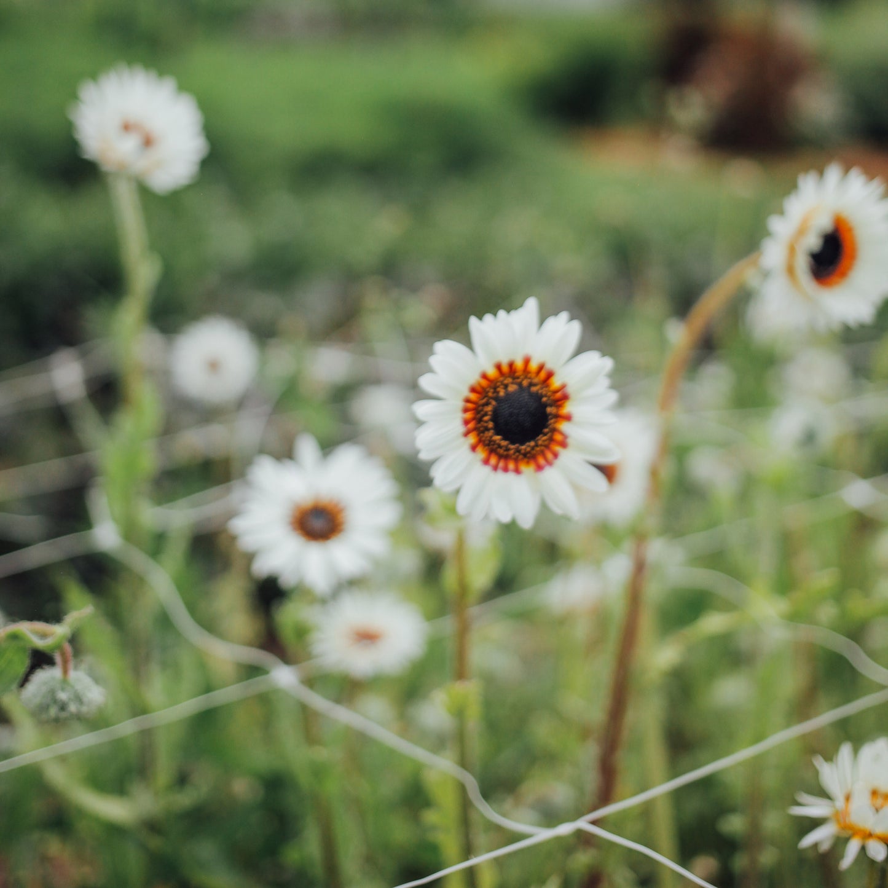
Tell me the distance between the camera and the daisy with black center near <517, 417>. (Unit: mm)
About 441 mm
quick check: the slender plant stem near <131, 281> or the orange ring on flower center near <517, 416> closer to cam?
The orange ring on flower center
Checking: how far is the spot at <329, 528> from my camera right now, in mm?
About 553 mm
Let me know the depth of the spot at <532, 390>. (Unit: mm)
About 444 mm
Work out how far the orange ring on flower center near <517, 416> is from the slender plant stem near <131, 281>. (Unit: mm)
About 251 mm
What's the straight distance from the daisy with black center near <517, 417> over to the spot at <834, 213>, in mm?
About 144 mm
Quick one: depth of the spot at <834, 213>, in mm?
About 479 mm
